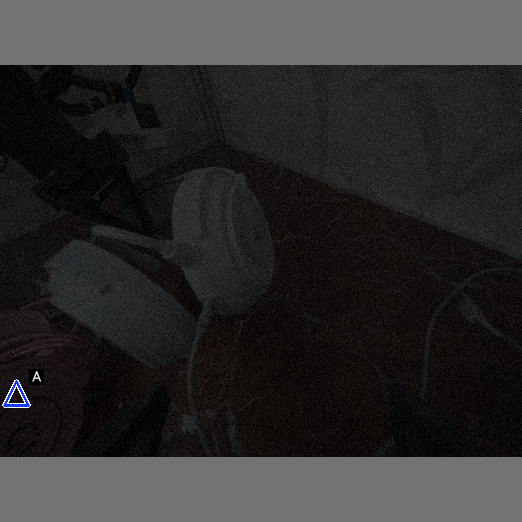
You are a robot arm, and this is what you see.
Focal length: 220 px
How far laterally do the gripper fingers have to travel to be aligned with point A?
190 millimeters to the left
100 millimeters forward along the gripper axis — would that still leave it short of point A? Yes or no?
No
